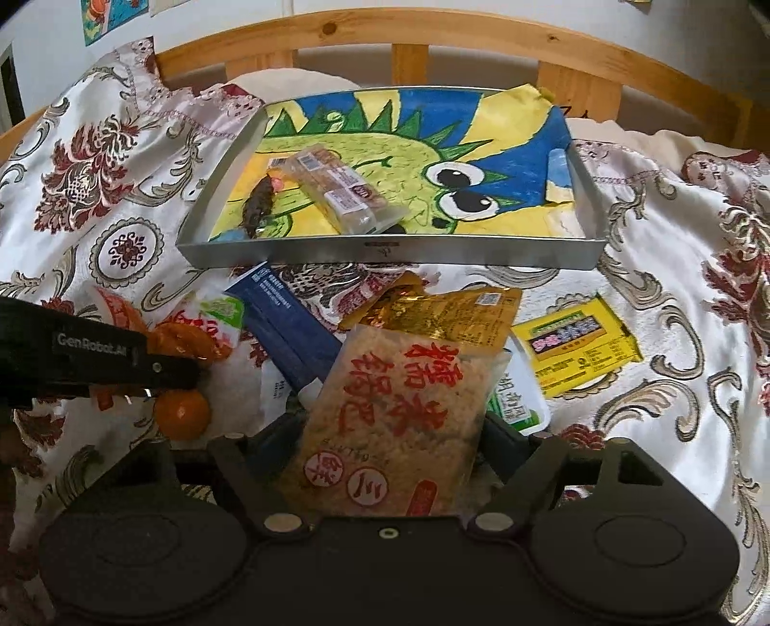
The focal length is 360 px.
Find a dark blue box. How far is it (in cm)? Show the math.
Location: (289, 318)
Opposite edges: (263, 346), (306, 308)
Apparent span = sqrt((306 - 263)**2 + (346 - 308)**2) = 57 px
True span ~ 3.6 cm
Depth = focal length * true span / apparent span = 360 * 3.6 / 57 = 22.7 cm
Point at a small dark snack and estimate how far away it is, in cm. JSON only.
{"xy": [258, 205], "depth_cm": 30.8}
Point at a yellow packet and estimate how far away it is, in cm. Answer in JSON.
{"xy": [577, 342], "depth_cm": 19.7}
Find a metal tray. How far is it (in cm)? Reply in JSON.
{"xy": [385, 251], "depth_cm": 25.3}
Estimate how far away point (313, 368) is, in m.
0.193
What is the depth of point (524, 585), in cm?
4.0
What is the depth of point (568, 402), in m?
0.177
